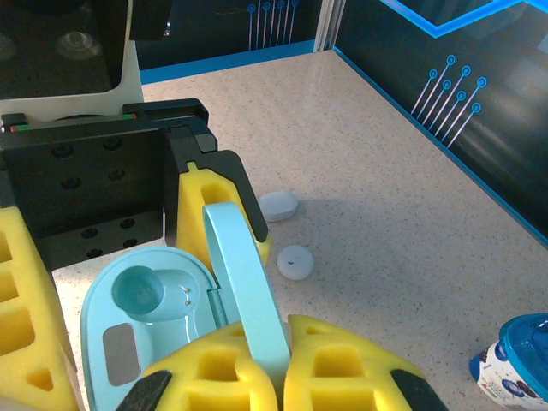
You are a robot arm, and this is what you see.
If you cut the photo vertically between the open lid and the blue-lidded cup, would the blue-lidded cup be on the right-hand piece?
[A] no
[B] yes
[B] yes
If you read the image row by row starting at the top edge, which of the open lid or the blue-lidded cup comes up first?
[A] the blue-lidded cup
[B] the open lid
[B] the open lid
To touch the open lid, would the camera have to travel farther than the blue-lidded cup is from it?
[A] yes
[B] no
[B] no
Would taping a card over the left half of the image leave the blue-lidded cup mostly uncovered?
[A] yes
[B] no
[A] yes
After rotating the image 180 degrees, would the blue-lidded cup be shown lower than the open lid?
[A] no
[B] yes
[A] no
Is the sign of range_to(the blue-lidded cup) minus range_to(the open lid) negative or positive?
[A] positive
[B] negative
[A] positive
